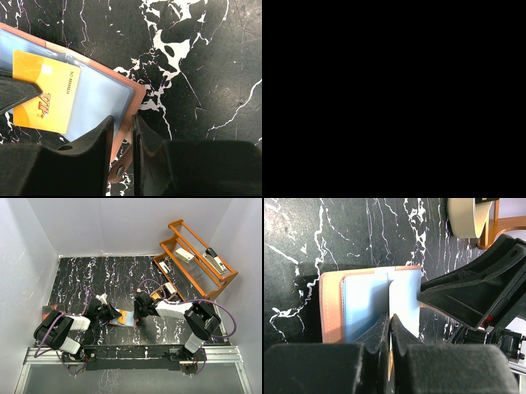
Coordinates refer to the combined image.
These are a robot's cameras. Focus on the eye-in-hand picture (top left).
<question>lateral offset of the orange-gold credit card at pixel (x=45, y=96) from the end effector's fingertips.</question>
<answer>left: 74 mm</answer>
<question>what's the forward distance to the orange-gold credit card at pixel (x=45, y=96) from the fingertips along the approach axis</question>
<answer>20 mm</answer>
